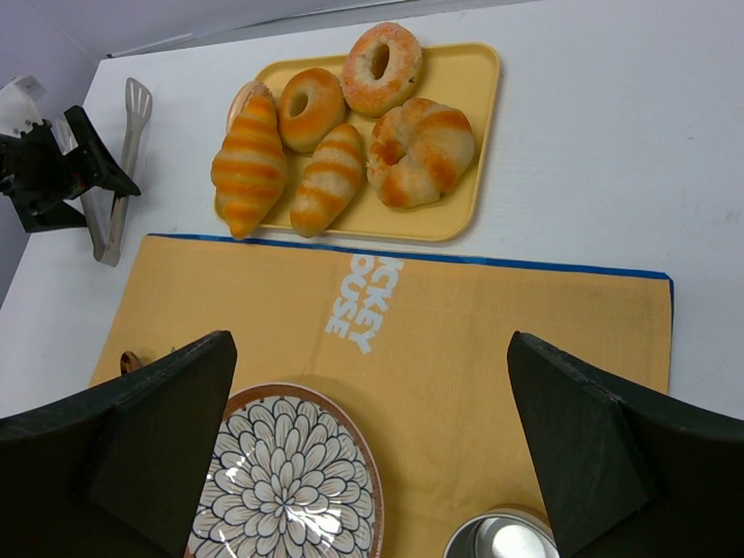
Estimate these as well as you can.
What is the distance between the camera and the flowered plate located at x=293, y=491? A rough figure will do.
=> The flowered plate located at x=293, y=491 sits about 40 centimeters away.
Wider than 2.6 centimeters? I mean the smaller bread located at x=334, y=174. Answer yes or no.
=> Yes.
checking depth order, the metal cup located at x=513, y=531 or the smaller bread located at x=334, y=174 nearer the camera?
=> The metal cup is closer.
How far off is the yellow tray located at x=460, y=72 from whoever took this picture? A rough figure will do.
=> 47 centimeters from the camera.
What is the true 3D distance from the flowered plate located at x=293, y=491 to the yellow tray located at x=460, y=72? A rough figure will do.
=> ~44 centimeters
